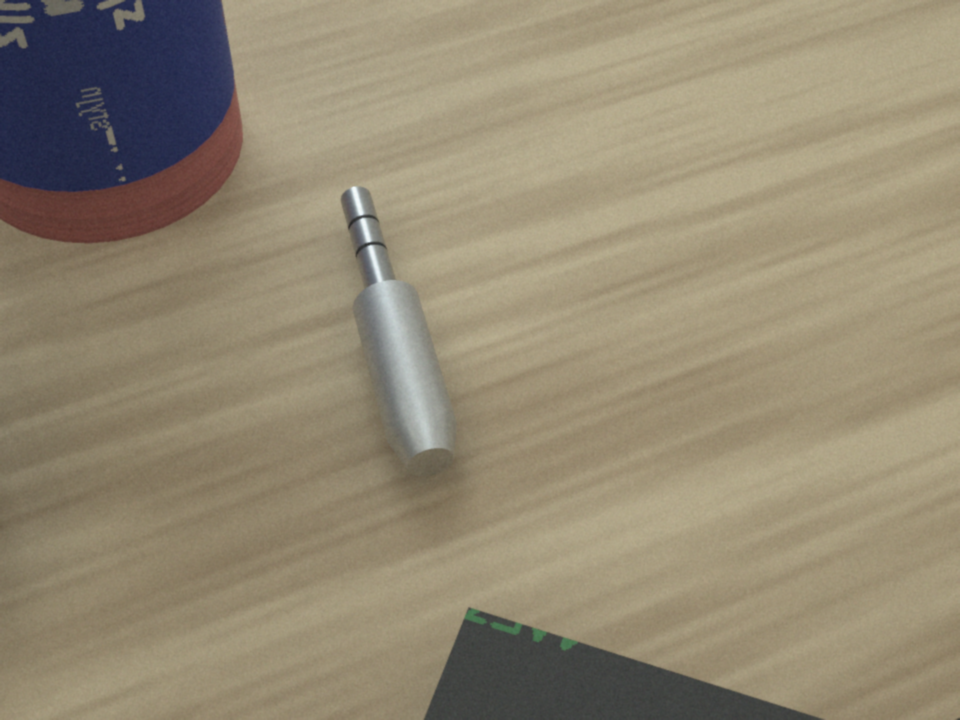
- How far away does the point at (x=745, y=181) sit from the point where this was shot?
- 30.8cm
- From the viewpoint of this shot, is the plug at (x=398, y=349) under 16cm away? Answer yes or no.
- no
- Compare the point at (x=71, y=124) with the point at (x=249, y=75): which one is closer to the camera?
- the point at (x=71, y=124)
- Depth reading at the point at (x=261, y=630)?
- 24.2cm
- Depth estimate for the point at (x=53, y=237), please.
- 29.6cm
